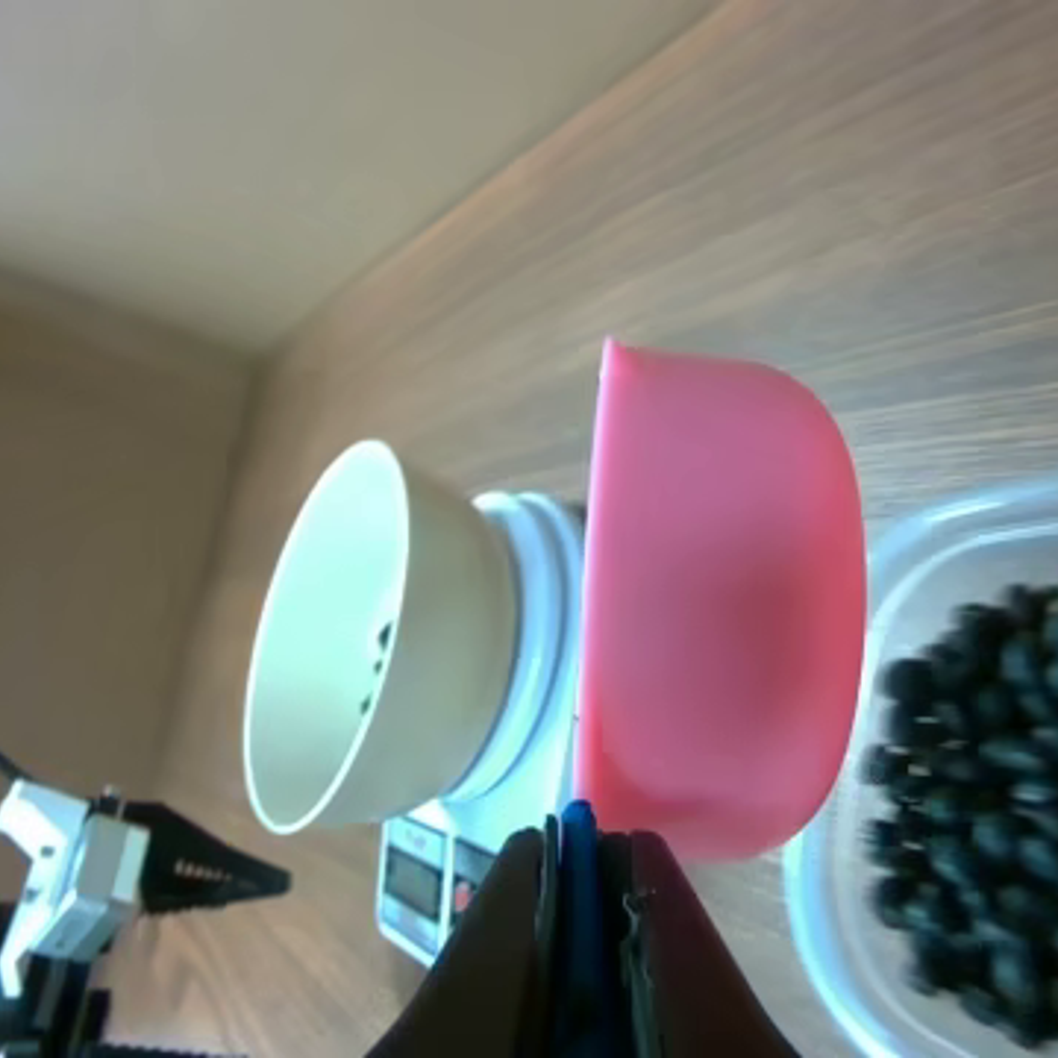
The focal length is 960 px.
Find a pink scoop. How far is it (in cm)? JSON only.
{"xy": [724, 568], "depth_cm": 11.7}
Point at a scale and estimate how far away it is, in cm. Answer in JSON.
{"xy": [442, 841], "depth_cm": 43.8}
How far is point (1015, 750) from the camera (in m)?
0.188
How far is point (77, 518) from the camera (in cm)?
101.7
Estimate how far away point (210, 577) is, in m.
1.054
